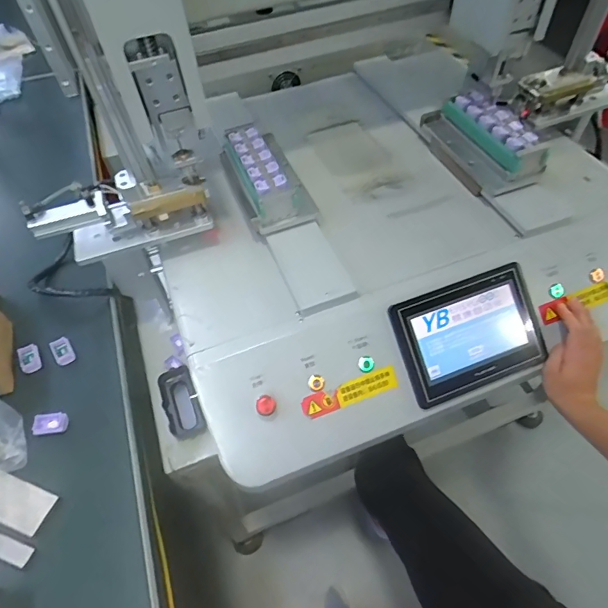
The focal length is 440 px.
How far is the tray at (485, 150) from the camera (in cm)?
70.1
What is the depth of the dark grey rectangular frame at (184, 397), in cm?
66.5
